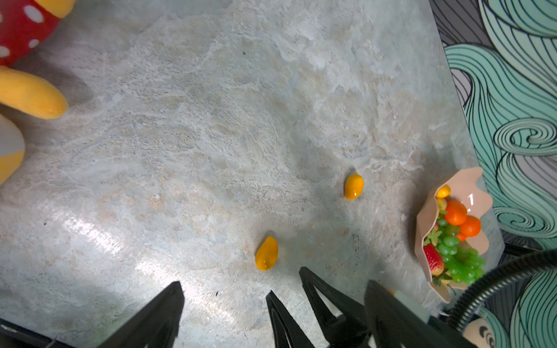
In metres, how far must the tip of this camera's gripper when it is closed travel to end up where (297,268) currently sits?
0.214

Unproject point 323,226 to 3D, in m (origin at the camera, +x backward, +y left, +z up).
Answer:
(-0.308, -0.077, -0.072)

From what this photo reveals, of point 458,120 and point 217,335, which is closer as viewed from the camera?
point 217,335

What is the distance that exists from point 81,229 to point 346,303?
26.1 centimetres

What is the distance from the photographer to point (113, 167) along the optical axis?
0.616 feet

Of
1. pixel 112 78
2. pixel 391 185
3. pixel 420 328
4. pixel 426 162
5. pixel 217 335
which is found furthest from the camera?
pixel 426 162

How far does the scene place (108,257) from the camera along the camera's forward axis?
19.1 cm

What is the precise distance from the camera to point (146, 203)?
0.663ft

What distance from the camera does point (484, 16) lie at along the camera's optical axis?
0.378 metres

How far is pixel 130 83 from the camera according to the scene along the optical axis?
0.189 m

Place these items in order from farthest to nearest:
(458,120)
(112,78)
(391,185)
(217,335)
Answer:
1. (458,120)
2. (391,185)
3. (217,335)
4. (112,78)

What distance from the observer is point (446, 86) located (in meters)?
0.433

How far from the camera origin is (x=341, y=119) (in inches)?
12.11

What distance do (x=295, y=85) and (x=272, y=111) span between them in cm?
5.0

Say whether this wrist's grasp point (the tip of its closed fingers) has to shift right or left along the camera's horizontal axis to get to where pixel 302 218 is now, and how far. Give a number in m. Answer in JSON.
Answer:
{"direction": "right", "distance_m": 0.041}

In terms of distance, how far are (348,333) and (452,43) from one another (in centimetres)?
58.2

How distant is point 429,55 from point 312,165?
0.355 metres

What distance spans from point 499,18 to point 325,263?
0.537 m

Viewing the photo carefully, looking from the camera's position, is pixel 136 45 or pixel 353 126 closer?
pixel 136 45

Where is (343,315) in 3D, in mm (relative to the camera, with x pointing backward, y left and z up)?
(-198, -70, -131)

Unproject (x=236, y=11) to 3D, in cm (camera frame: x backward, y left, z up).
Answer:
(-22.6, 4.3, 18.1)

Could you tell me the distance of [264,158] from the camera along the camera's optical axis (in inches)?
10.04

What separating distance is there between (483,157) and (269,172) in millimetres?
682

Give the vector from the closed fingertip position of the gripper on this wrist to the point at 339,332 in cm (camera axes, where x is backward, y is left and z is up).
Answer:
(-10.4, -6.7, -9.8)

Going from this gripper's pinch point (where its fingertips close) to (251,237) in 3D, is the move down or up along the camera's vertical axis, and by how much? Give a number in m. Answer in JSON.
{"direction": "down", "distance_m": 0.023}

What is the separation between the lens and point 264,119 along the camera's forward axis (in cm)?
25.1
